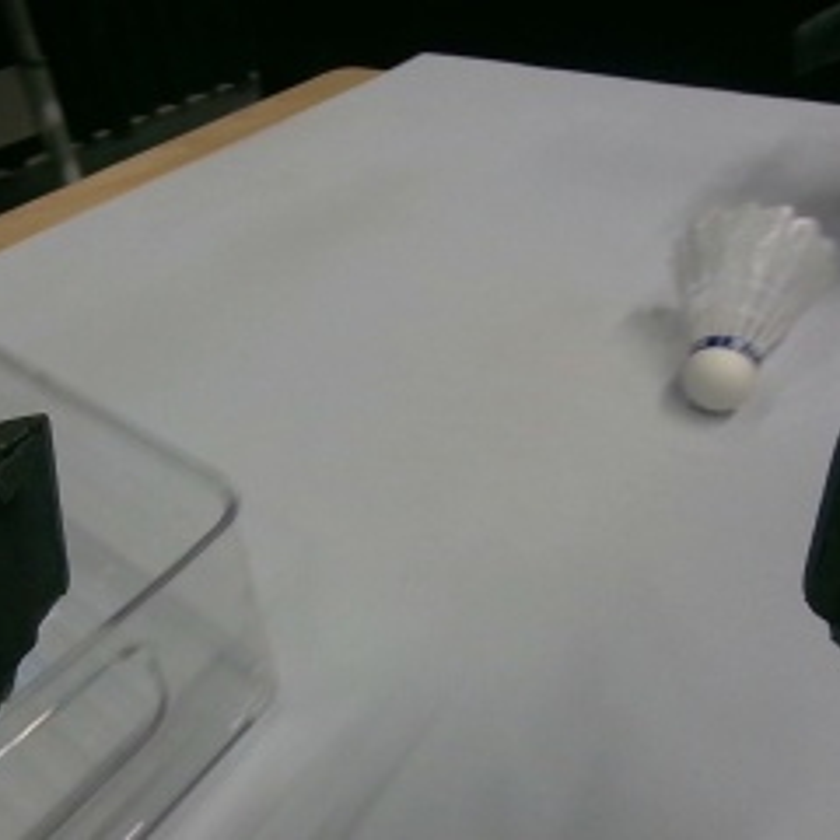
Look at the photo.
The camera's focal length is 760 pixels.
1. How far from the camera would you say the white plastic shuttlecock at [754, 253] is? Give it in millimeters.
The white plastic shuttlecock at [754, 253] sits about 298 millimeters away.
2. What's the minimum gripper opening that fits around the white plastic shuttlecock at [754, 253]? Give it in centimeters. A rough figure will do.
About 5 centimeters.
